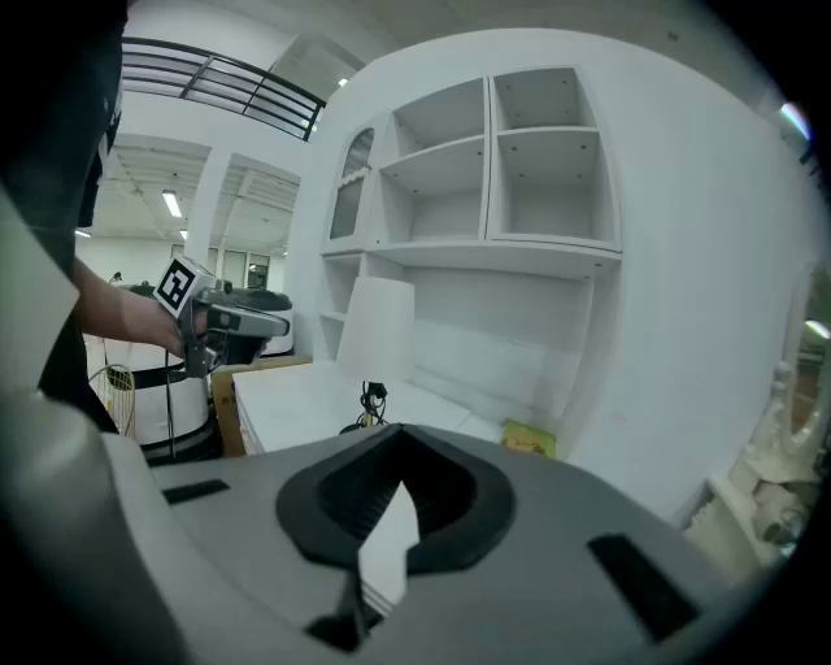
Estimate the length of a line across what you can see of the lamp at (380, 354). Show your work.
Real span ~ 13.3 cm
Endpoints: (338, 352), (411, 356)
Span in the image = sqrt((411 - 338)**2 + (356 - 352)**2) = 73 px
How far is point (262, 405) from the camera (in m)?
0.469
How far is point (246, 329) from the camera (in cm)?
20.3
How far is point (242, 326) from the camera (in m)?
0.201
